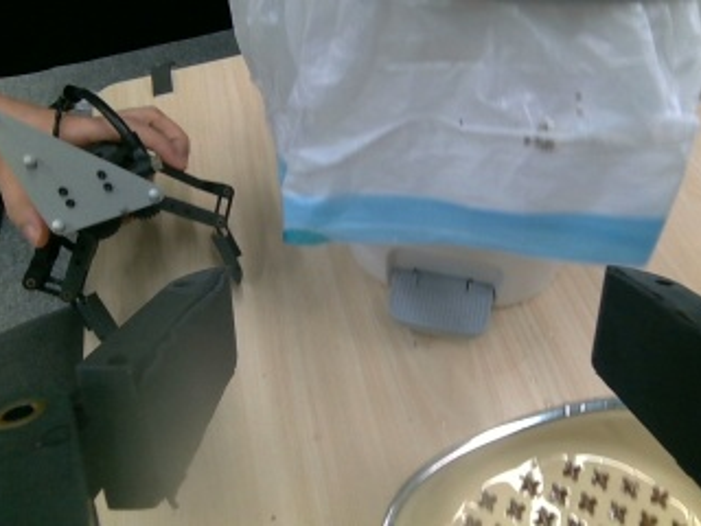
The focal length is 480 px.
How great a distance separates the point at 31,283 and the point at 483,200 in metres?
0.30

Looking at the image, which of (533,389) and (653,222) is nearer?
(653,222)

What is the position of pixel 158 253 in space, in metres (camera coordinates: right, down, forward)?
(-0.154, -0.008, 0.391)

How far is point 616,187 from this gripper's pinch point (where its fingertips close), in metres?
0.09

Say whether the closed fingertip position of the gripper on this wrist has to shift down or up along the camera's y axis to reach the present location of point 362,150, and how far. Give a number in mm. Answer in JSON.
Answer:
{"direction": "up", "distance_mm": 49}

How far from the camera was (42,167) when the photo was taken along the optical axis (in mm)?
263

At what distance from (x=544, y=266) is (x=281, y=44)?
19.8cm

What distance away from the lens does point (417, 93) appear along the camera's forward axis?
0.16 m

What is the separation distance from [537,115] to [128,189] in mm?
230

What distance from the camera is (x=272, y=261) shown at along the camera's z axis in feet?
1.24

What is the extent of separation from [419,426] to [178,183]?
280 millimetres

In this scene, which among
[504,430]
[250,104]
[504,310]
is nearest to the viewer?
[504,430]

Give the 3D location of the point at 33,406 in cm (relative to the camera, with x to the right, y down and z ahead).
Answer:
(-4.2, 1.9, 6.5)

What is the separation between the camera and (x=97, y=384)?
0.210ft

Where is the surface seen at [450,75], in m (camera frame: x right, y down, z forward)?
(0.033, -0.062, 0.156)

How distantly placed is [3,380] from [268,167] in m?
0.29

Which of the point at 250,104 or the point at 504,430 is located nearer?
the point at 504,430

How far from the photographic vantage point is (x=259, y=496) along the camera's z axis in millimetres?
291

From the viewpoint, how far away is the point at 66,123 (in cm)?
30.8

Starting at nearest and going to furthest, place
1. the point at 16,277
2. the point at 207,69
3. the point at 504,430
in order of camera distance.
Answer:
the point at 504,430, the point at 207,69, the point at 16,277

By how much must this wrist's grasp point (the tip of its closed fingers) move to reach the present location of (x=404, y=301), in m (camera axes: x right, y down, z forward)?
(0.022, 0.019, 0.206)

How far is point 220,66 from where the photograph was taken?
510 millimetres

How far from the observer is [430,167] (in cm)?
17.7

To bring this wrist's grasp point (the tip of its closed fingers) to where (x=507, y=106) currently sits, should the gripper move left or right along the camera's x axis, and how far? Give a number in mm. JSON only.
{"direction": "right", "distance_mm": 37}

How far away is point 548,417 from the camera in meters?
0.18

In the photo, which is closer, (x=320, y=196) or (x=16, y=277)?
(x=320, y=196)
